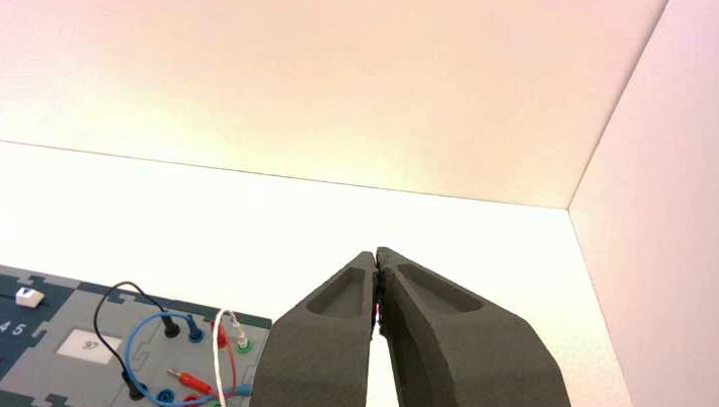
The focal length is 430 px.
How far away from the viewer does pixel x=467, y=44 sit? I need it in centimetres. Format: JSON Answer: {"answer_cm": 45.5}
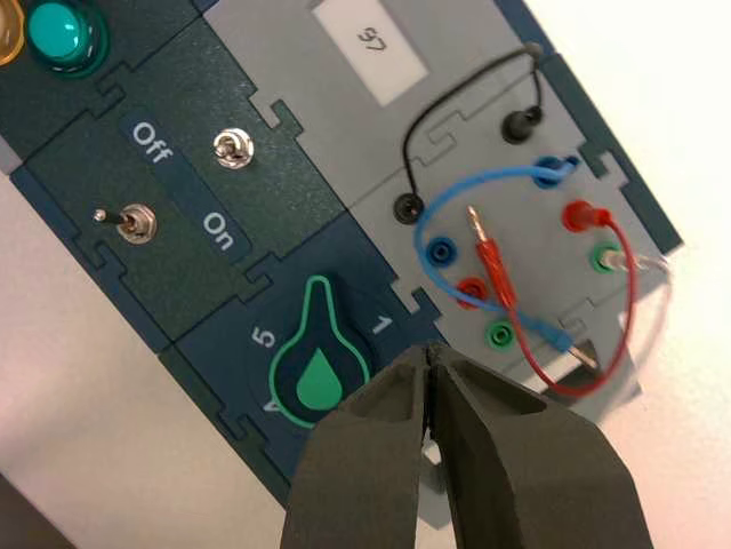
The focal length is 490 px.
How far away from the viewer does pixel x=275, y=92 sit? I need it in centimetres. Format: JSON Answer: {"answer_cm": 20.9}
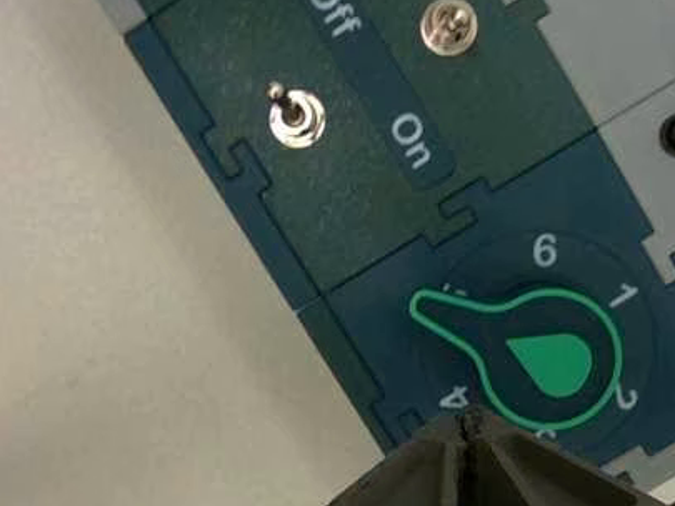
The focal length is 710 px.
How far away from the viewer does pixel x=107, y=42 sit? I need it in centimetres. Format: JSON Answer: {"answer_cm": 32.2}
